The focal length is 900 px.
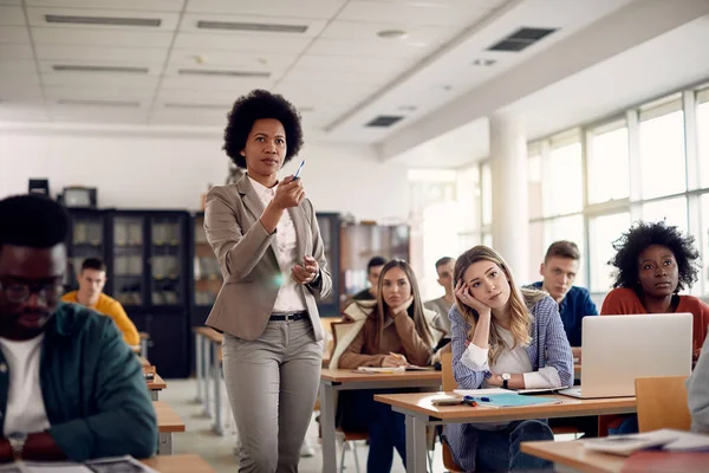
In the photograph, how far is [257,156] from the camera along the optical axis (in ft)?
9.77

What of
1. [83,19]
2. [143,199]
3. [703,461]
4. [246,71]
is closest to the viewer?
[703,461]

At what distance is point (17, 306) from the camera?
159 cm

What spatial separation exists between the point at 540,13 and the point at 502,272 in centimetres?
404

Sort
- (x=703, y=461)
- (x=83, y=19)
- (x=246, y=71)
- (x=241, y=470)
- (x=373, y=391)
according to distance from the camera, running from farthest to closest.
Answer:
(x=246, y=71)
(x=83, y=19)
(x=373, y=391)
(x=241, y=470)
(x=703, y=461)

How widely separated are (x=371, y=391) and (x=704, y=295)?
4.68 metres

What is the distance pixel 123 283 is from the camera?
38.6ft

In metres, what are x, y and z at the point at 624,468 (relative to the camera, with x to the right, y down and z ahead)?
(0.49, 0.42, 1.63)

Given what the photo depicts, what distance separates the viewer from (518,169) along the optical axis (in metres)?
9.53

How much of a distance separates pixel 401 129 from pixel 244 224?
9180 millimetres

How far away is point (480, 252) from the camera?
3.41 metres

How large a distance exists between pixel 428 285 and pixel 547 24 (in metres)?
6.63

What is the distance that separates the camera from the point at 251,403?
108 inches

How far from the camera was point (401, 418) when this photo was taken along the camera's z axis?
414 centimetres

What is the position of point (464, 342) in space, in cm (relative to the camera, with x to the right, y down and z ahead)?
(41, 39, 331)

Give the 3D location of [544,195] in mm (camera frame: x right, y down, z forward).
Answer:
(2301, -495, 10891)

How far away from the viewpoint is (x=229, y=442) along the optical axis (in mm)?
6602

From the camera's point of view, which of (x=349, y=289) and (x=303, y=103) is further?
(x=349, y=289)

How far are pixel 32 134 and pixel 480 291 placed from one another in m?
9.76

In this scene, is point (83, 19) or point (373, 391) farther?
point (83, 19)

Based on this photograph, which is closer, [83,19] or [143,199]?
[83,19]

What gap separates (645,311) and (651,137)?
17.0ft

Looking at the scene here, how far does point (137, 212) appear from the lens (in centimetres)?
1173
